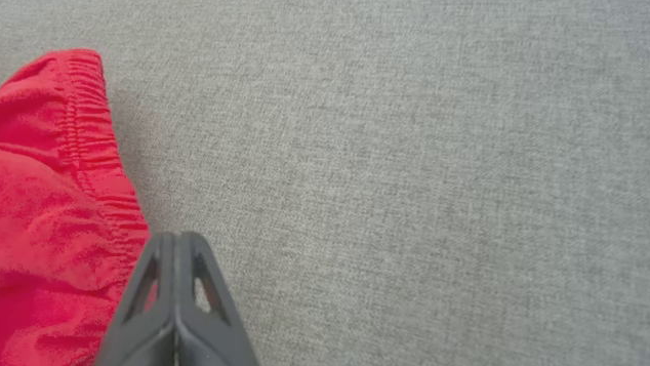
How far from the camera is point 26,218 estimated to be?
0.114 meters

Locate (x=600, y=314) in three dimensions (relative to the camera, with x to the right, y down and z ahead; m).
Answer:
(0.065, 0.032, 0.140)

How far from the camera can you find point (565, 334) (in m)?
0.138

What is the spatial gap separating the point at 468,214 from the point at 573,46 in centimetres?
7.6

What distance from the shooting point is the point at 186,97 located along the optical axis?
0.194 meters

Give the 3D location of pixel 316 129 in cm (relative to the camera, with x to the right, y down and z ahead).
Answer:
(-0.4, -1.8, 17.9)

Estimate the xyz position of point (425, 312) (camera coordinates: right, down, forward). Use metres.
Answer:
(0.025, 0.034, 0.142)

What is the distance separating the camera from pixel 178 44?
213 millimetres

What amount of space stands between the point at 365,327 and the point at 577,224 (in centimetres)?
6.3

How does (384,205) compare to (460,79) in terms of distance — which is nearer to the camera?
(384,205)

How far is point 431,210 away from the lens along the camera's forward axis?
158 mm

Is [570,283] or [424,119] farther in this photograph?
[424,119]

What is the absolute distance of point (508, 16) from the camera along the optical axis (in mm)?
203

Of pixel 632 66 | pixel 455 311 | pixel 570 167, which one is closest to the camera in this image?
pixel 455 311

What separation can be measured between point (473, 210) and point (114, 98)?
0.141 meters

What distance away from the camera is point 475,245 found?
0.152 meters

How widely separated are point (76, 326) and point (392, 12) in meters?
0.166

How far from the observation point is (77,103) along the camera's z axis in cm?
14.9

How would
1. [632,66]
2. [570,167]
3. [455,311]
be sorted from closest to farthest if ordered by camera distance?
[455,311], [570,167], [632,66]

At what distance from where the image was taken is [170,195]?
16.8 centimetres

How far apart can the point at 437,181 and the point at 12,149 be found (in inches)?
5.05

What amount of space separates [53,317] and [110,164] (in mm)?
49
